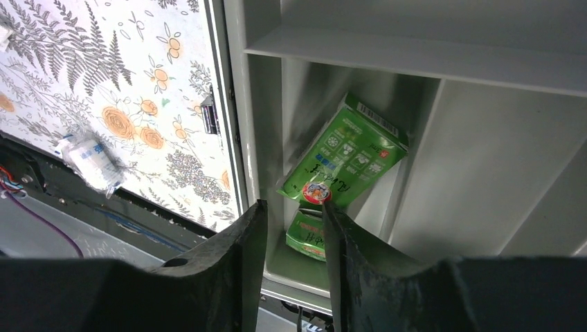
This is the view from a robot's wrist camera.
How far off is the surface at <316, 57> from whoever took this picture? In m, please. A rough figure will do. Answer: About 0.10 m.
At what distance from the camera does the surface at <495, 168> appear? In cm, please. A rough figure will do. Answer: I'd say 14 cm.
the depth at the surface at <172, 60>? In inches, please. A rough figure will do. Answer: I'd estimate 10 in.
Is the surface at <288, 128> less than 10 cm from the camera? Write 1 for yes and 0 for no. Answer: 0
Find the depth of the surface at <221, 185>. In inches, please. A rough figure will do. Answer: 13 in from the camera.
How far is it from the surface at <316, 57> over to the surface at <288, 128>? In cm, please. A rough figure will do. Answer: That's roughly 6 cm.
